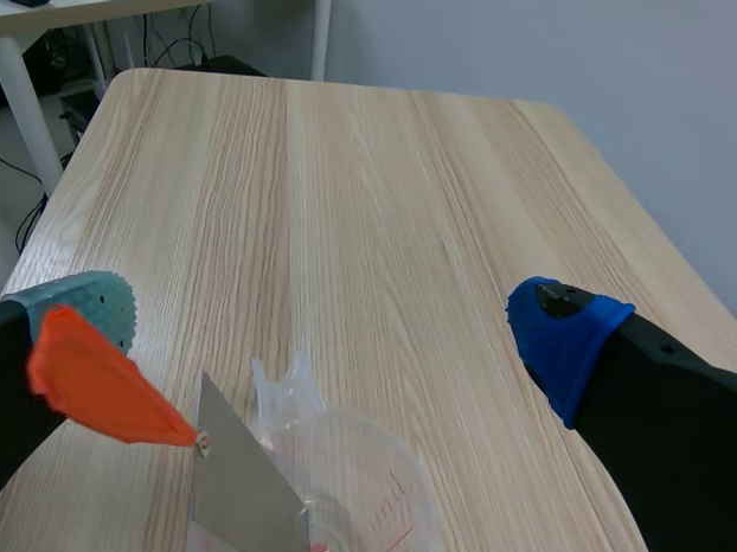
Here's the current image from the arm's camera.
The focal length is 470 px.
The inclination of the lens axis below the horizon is 46°.
